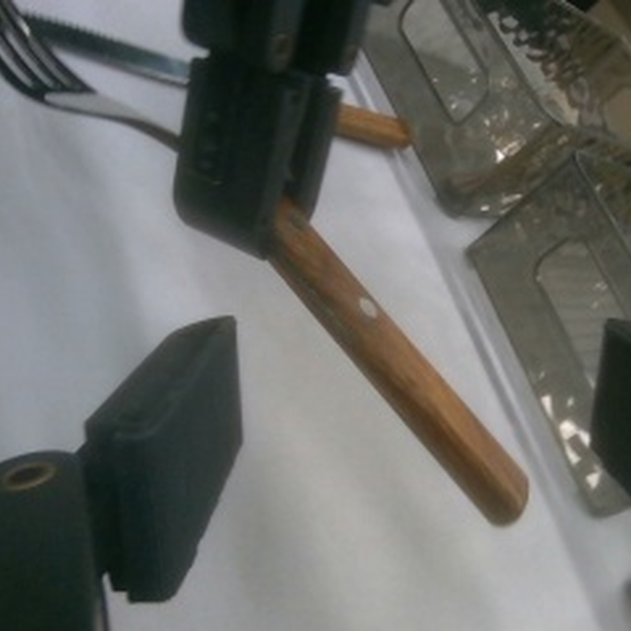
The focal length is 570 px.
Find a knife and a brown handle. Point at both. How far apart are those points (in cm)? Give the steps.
Knife: pixel (379, 130), depth ≈ 30.0 cm
Brown handle: pixel (398, 369), depth ≈ 13.3 cm
Difference across the image ≈ 11.0 cm
Depth difference = 30.0 - 13.3 = 16.7 cm
Straight-line distance = √(difference across the image² + depth difference²) = √(11.0² + 16.7²) = 20.0 cm
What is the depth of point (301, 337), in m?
0.214
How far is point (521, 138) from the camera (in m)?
0.278
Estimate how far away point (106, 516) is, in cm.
6.4
